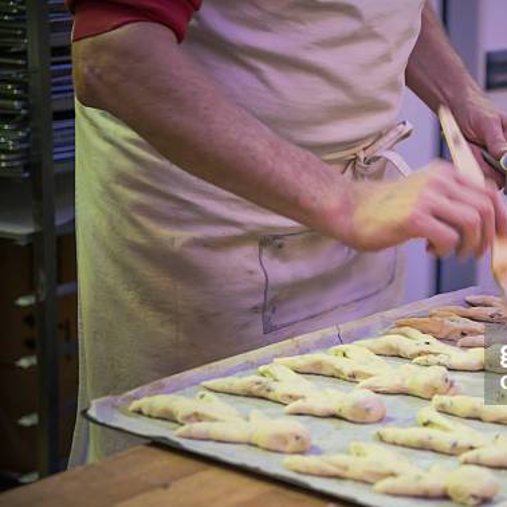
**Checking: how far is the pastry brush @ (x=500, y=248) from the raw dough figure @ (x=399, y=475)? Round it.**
They're about 0.3 m apart.

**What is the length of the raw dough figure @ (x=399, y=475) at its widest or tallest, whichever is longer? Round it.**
0.2 m end to end.

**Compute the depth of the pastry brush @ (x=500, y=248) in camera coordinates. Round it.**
It's about 1.7 m away.

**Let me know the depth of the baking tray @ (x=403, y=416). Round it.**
Close to 1.7 m.

